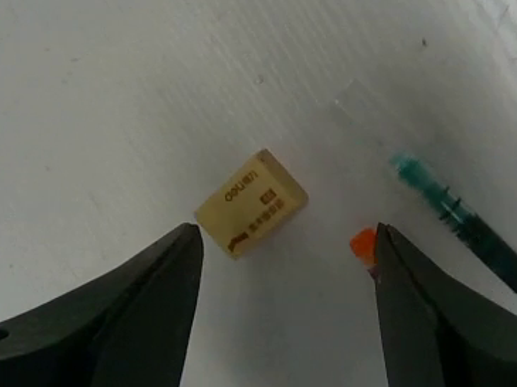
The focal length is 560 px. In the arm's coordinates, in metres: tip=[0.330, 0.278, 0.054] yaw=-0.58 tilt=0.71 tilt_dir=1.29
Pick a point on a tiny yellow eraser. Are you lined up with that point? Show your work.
Tiny yellow eraser: at (252, 203)
Going straight down, the gripper lands at: (321, 199)
Offset right in the picture ≈ -0.020 m
Offset up in the picture ≈ 0.000 m
Picture right, in the arm's axes = (cos(yaw), sin(yaw)) = (cos(-0.58), sin(-0.58)) = (0.836, -0.548)
Picture up, in the arm's axes = (-sin(yaw), cos(yaw)) = (0.548, 0.836)
Move = offset right * picture right + offset up * picture up = -0.020 * (0.836, -0.548) + 0.000 * (0.548, 0.836) = (-0.017, 0.011) m
New position = tip + move = (0.330, 0.278) + (-0.017, 0.011) = (0.313, 0.289) m
Distance to move = sqrt((-0.017)^2 + 0.011^2) = 0.02025 m
Lined up (within 0.02 m)? 0.02025 >= 0.02, so no
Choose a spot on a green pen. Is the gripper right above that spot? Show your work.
Green pen: at (495, 251)
Going straight down, the gripper lands at: (321, 199)
Offset right in the picture ≈ 0.058 m
Offset up in the picture ≈ -0.011 m
Picture right, in the arm's axes = (cos(yaw), sin(yaw)) = (cos(-0.58), sin(-0.58)) = (0.836, -0.548)
Picture up, in the arm's axes = (-sin(yaw), cos(yaw)) = (0.548, 0.836)
Move = offset right * picture right + offset up * picture up = 0.058 * (0.836, -0.548) + (-0.011) * (0.548, 0.836) = (0.042, -0.041) m
New position = tip + move = (0.330, 0.278) + (0.042, -0.041) = (0.372, 0.237) m
Distance to move = sqrt(0.042^2 + (-0.041)^2) = 0.059 m
Lined up (within 0.02 m)? 0.059 >= 0.02, so no
